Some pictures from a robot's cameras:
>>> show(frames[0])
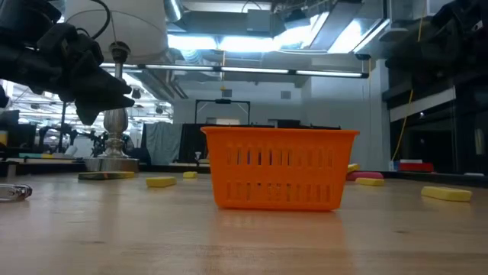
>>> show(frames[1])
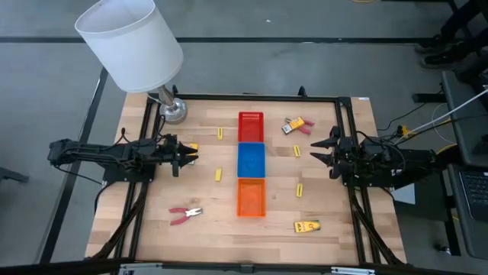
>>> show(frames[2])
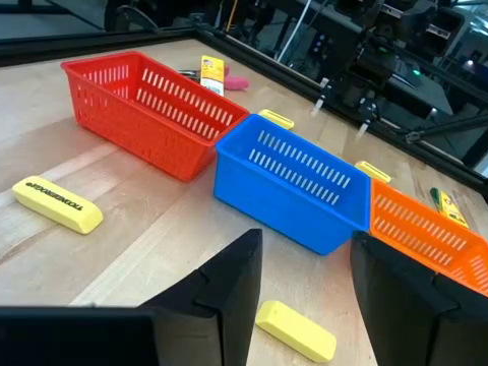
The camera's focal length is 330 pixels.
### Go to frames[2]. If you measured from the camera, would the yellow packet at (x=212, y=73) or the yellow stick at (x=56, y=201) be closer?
The yellow stick.

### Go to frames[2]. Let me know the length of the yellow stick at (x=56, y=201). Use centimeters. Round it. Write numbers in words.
Six centimetres.

